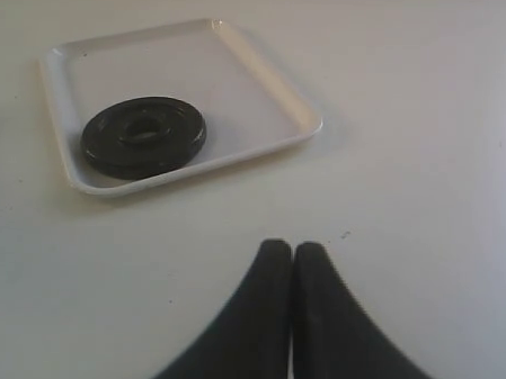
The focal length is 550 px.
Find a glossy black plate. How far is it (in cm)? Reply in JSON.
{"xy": [143, 136], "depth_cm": 42.9}
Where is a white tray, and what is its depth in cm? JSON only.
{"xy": [159, 52], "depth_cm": 57.3}
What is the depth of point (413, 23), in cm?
62.1
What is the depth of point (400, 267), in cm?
33.3
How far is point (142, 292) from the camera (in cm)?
32.4
